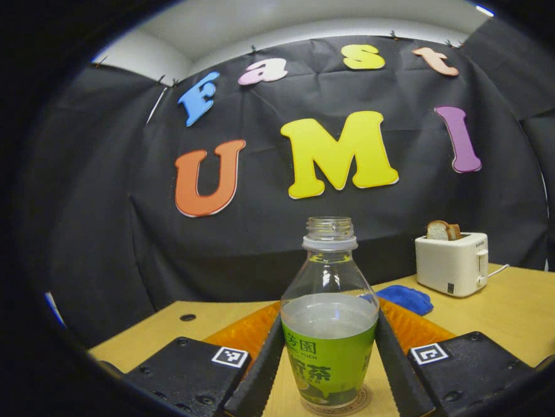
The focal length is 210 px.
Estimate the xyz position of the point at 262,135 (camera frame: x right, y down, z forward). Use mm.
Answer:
(-55, -244, 559)

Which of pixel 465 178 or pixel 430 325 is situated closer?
pixel 430 325

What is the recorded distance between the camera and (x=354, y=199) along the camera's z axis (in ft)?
1.575

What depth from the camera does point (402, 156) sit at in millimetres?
474

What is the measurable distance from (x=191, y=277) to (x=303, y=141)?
0.568m

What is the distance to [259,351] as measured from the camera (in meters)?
0.071

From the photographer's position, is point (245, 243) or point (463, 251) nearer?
point (463, 251)

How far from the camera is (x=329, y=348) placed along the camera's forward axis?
0.078 m

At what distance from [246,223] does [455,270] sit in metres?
0.514

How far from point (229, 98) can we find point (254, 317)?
0.779 metres

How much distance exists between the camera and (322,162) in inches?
19.92

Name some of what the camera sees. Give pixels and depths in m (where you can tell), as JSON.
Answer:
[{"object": "round coaster", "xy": [358, 404]}, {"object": "white toaster", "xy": [451, 262], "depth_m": 0.276}, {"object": "water bottle", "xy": [329, 315]}, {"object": "wooden table", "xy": [529, 315]}, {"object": "blue cloth", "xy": [406, 298], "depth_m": 0.298}]

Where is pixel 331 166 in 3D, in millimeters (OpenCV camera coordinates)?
(139, -128, 500)

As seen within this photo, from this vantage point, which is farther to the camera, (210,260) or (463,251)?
(210,260)

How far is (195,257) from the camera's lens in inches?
21.61

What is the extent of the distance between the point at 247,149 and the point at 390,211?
0.449m

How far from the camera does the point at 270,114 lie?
22.16 inches

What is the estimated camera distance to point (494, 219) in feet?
1.131
